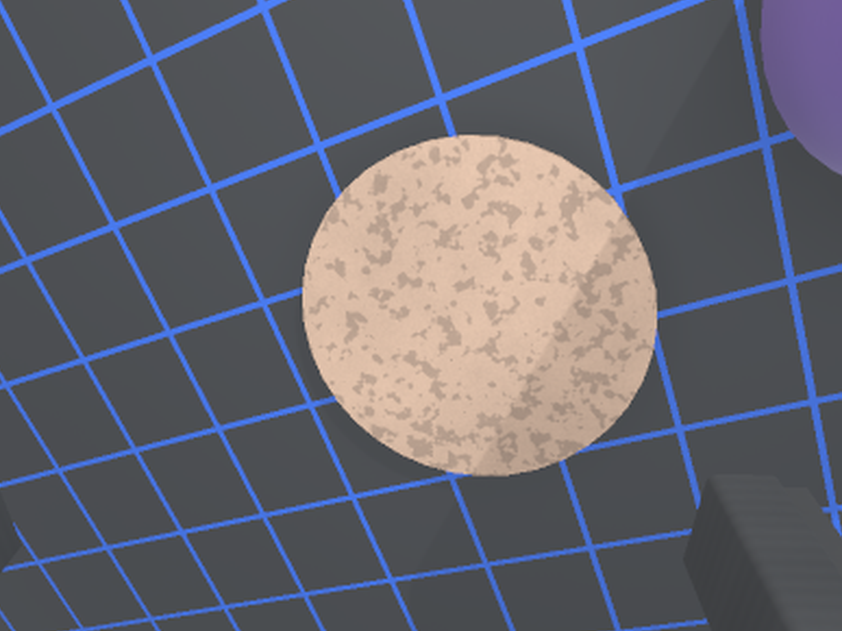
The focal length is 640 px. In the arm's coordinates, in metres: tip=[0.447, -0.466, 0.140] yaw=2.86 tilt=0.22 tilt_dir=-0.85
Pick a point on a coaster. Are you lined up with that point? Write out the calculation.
Coaster: at (479, 305)
Going straight down, the gripper lands at: (474, 283)
Offset right in the picture: about 0.002 m
Offset up in the picture: about -0.007 m
Picture right, in the arm's axes = (cos(yaw), sin(yaw)) = (cos(2.86), sin(2.86)) = (-0.961, 0.278)
Picture up, in the arm's axes = (-sin(yaw), cos(yaw)) = (-0.278, -0.961)
Move = offset right * picture right + offset up * picture up = 0.002 * (-0.961, 0.278) + (-0.007) * (-0.278, -0.961) = (0.000, 0.007) m
New position = tip + move = (0.447, -0.466) + (0.000, 0.007) = (0.447, -0.459) m
Length of the move = sqrt(0.000^2 + 0.007^2) = 0.007 m
Lined up (within 0.02 m)? 0.007 < 0.02, so yes
